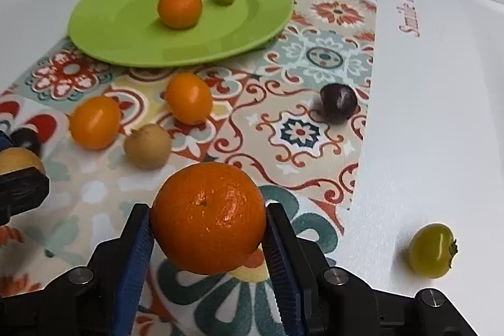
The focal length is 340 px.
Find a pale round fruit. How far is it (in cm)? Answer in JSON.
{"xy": [146, 148], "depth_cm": 18.9}
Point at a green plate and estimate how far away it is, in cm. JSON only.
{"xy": [115, 26], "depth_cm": 31.4}
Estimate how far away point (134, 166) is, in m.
0.206
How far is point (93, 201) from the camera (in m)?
0.188
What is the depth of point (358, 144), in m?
0.208
